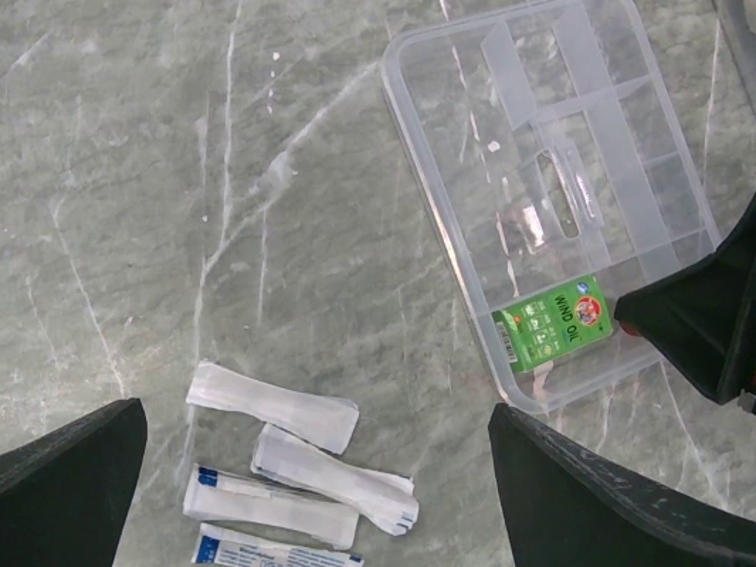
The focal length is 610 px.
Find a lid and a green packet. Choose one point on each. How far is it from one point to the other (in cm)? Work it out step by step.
Lid: pixel (528, 95), depth ≈ 34.8 cm
Green packet: pixel (556, 322), depth ≈ 31.8 cm
Difference across the image ≈ 13.1 cm
Depth difference = 34.8 - 31.8 = 3.0 cm
Total distance = sqrt(difference across the image^2 + depth difference^2) = sqrt(13.1^2 + 3.0^2) = 13.4 cm
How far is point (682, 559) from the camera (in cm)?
6.6
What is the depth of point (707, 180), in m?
0.371
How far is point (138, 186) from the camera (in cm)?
29.9
